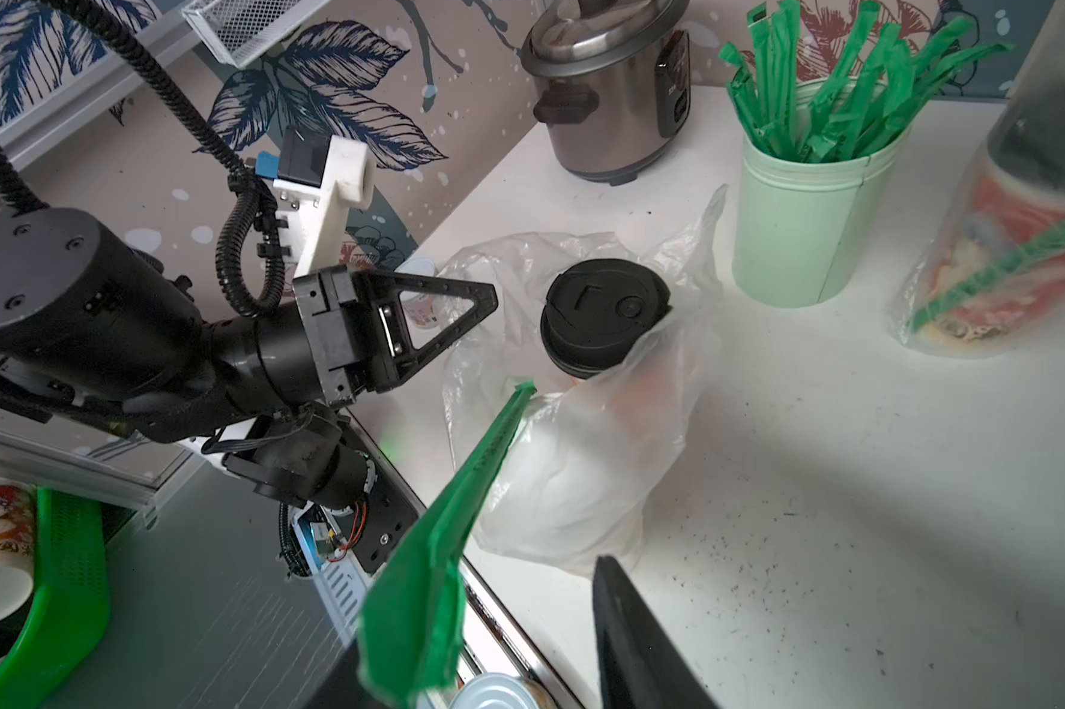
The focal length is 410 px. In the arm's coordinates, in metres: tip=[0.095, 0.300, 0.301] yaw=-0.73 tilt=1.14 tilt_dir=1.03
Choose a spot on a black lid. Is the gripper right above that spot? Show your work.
Black lid: at (609, 297)
Spot straight below the gripper: (510, 577)
Error right in the picture ≈ 0.026 m
Error up in the picture ≈ 0.166 m
Picture right, in the arm's axes = (cos(yaw), sin(yaw)) = (cos(-0.73), sin(-0.73)) = (0.745, -0.667)
Picture up, in the arm's axes = (-sin(yaw), cos(yaw)) = (0.667, 0.745)
Move = error right × picture right + error up × picture up = 0.026 × (0.745, -0.667) + 0.166 × (0.667, 0.745) = (0.130, 0.106) m
New position = tip + move = (0.095, 0.300) + (0.130, 0.106) = (0.225, 0.406) m
Distance to move = √(0.130² + 0.106²) = 0.168 m
Lined up (within 0.02 m)? 0.168 ≥ 0.02, so no
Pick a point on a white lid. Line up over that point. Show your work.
White lid: at (501, 689)
Spot straight below the gripper: (510, 577)
Error right in the picture ≈ -0.101 m
Error up in the picture ≈ -0.026 m
Picture right, in the arm's axes = (cos(yaw), sin(yaw)) = (cos(-0.73), sin(-0.73)) = (0.745, -0.667)
Picture up, in the arm's axes = (-sin(yaw), cos(yaw)) = (0.667, 0.745)
Move = error right × picture right + error up × picture up = -0.101 × (0.745, -0.667) + (-0.026) × (0.667, 0.745) = (-0.093, 0.048) m
New position = tip + move = (0.095, 0.300) + (-0.093, 0.048) = (0.002, 0.348) m
Distance to move = √((-0.093)² + 0.048²) = 0.105 m
Lined up before the move (within 0.02 m)? 0.105 ≥ 0.02, so no
